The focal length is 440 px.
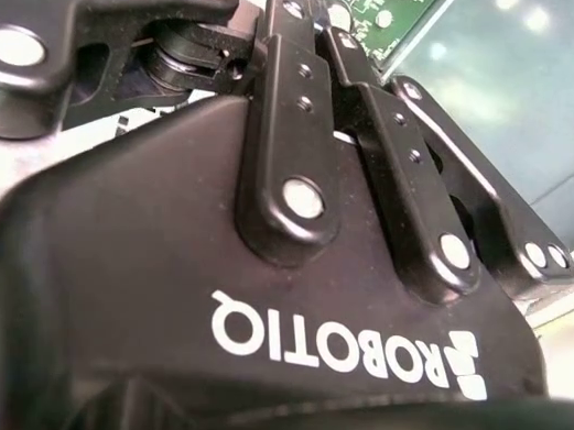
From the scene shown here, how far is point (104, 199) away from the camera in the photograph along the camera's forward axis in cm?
6.4

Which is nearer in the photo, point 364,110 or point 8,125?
point 8,125

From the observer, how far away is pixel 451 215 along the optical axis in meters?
0.090

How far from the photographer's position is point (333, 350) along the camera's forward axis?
0.222 ft

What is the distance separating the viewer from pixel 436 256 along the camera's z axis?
0.079m

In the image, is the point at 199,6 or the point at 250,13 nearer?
the point at 199,6

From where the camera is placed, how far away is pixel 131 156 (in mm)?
71

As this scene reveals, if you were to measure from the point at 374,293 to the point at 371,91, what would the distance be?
0.177ft

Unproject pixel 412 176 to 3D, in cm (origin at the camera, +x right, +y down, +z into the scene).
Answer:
(2.6, -0.8, 9.2)

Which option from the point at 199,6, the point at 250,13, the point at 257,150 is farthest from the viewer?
the point at 250,13

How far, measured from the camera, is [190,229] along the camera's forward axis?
68 mm

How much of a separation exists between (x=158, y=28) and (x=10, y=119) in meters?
0.054

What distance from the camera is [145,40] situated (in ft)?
0.368

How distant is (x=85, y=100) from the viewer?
10.1cm

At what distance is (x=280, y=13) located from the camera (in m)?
0.123

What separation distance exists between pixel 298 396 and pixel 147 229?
3.2cm

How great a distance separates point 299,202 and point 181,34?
6.8cm

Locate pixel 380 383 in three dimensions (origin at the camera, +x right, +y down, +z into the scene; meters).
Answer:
(0.015, 0.026, 0.068)

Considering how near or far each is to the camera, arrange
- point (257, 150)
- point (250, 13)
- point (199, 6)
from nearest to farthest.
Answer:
point (257, 150)
point (199, 6)
point (250, 13)

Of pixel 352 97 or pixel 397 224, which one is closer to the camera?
pixel 397 224

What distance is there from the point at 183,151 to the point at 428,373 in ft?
0.187

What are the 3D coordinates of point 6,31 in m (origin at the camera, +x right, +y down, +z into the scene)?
(-0.046, -0.030, 0.070)
